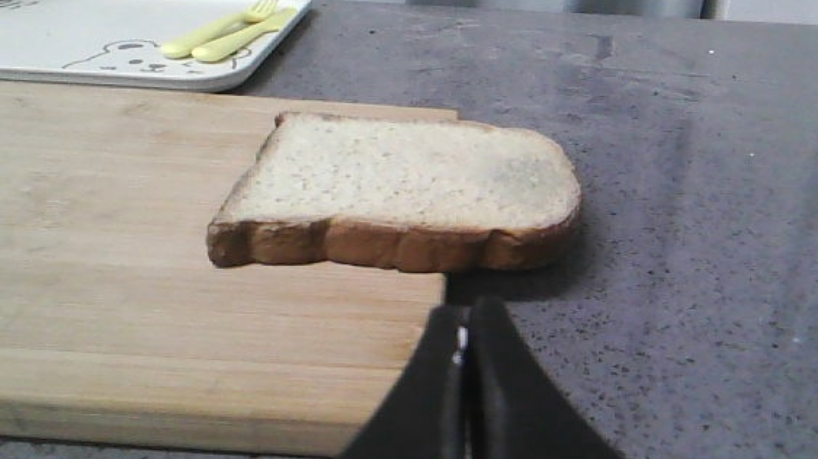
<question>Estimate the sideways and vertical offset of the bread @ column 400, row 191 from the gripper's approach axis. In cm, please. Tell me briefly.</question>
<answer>Shift 2.8 centimeters left and 4.0 centimeters down.</answer>
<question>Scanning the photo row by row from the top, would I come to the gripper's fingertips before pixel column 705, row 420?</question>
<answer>Yes.</answer>
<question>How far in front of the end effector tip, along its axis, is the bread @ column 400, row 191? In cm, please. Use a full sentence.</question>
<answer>The forward distance from the fingertips along the gripper's pointing direction to the bread @ column 400, row 191 is 16.3 centimeters.</answer>
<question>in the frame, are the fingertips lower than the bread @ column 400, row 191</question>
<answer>Yes.</answer>
